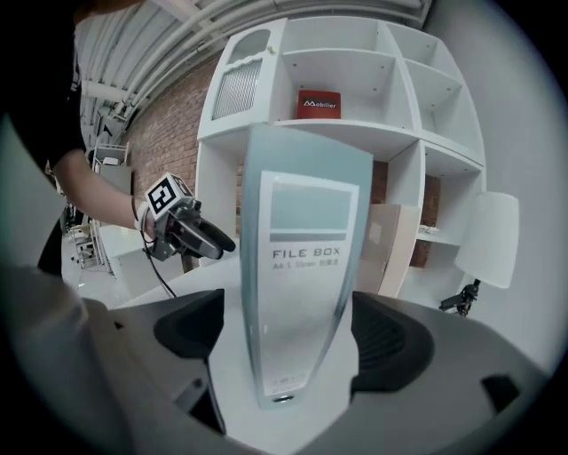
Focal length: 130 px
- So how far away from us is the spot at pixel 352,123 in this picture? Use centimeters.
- 26.8 cm
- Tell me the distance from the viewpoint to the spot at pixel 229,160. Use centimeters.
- 57.1 cm
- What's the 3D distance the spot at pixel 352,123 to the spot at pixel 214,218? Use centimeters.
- 60.2 cm
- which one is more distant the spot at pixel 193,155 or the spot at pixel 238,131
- The spot at pixel 193,155
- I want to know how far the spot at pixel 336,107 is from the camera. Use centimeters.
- 40.6 cm
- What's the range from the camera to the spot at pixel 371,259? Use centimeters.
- 39.1 cm
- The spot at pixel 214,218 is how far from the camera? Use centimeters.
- 54.9 cm
